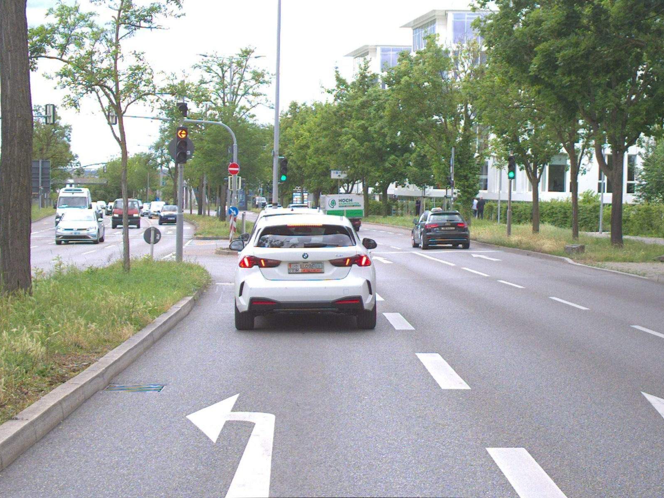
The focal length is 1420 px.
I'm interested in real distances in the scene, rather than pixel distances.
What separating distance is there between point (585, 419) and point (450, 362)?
376cm

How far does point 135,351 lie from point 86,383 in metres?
2.55

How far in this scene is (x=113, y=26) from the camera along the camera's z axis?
2515 centimetres

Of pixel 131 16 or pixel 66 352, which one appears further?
pixel 131 16

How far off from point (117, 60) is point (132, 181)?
266 centimetres

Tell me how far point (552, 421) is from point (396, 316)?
33.1 feet

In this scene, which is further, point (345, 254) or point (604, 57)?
point (604, 57)

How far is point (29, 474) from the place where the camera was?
8223 mm

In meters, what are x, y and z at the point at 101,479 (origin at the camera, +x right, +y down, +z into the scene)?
(-1.32, 1.31, 8.17)

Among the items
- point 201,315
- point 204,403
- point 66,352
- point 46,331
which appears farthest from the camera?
point 201,315

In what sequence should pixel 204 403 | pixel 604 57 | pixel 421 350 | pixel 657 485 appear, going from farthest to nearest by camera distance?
pixel 604 57 > pixel 421 350 > pixel 204 403 > pixel 657 485

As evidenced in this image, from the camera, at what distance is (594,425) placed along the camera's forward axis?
10206 millimetres

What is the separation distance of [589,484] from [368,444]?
1.88 m

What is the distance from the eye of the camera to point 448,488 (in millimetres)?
7921

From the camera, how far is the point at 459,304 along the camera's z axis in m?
22.8

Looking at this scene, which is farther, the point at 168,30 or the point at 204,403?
the point at 168,30

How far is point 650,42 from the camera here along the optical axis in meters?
31.0

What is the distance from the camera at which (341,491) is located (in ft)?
25.5

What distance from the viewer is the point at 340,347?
15.9 metres

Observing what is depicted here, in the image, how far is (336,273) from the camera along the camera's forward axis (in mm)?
17595

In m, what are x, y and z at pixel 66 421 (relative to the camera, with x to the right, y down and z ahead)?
(-1.86, 1.19, 9.96)

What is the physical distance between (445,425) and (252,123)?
6649cm

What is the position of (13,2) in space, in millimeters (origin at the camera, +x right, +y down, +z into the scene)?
(-3825, -2941, 17091)
